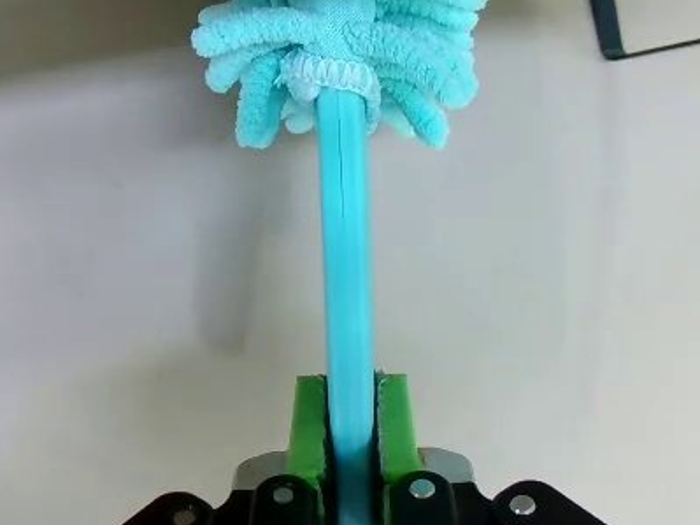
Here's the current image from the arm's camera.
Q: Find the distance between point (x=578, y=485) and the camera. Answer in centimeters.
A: 26.2 cm, roughly.
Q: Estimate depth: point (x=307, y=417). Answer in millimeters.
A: It's 130 mm away.
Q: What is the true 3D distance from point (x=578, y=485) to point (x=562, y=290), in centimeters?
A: Estimated: 9.2 cm.
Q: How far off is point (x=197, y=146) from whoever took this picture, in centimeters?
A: I'd estimate 20.2 cm.
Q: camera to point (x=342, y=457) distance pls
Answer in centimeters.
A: Close to 12.7 cm.
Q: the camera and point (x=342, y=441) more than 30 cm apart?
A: Nope.
